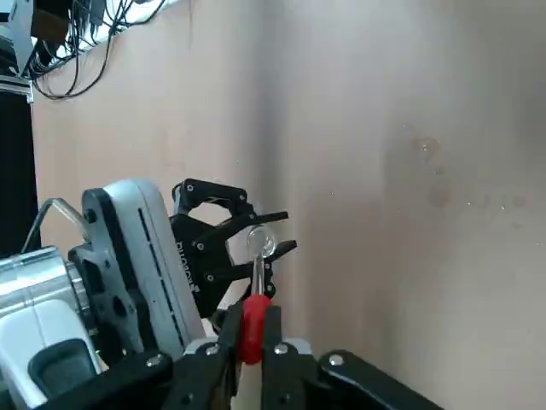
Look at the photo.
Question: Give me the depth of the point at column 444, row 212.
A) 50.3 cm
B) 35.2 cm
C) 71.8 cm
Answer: B

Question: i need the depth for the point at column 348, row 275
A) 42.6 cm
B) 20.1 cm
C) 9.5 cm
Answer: A

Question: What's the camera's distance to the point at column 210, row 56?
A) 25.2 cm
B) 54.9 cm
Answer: B

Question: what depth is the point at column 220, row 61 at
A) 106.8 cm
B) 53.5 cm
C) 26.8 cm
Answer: B

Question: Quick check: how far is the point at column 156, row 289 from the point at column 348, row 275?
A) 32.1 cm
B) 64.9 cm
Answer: A

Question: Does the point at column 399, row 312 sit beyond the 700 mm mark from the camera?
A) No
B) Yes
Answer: A

